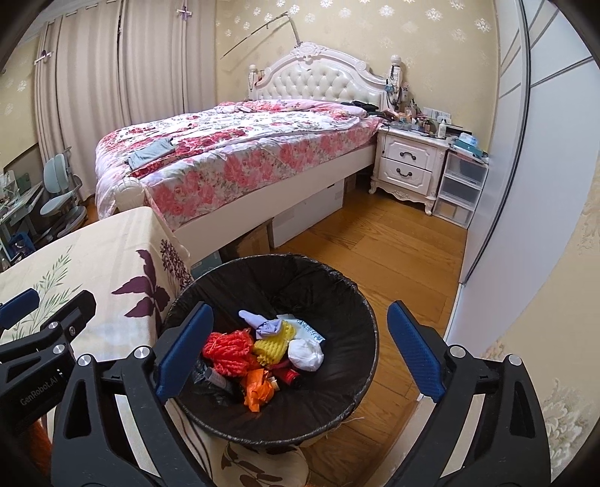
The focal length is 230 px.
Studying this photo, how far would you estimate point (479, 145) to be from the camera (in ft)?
4.38

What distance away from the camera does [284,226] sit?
121.4 cm

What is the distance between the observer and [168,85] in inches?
80.37

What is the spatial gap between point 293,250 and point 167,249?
89.9 cm

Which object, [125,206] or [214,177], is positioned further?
[214,177]

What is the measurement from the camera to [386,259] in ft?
3.85

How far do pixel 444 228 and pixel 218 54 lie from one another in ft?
11.38

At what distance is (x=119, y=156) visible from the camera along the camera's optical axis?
2.488ft

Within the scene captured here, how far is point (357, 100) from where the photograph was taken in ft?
5.76

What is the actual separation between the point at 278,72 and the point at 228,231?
2.24 metres

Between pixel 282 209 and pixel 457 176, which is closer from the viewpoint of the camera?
pixel 282 209

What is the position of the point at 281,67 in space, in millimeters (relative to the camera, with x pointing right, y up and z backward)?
(-214, 1958, -2055)

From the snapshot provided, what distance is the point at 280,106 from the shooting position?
155.3 cm

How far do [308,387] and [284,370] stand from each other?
4.8 cm

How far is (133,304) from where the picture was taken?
0.635ft

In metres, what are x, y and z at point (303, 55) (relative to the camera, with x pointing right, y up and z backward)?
(0.023, 1.912, -1.814)

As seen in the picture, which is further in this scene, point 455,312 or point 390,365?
point 455,312

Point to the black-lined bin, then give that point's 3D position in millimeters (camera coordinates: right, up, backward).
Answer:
(360,299), at (77, -76, -289)
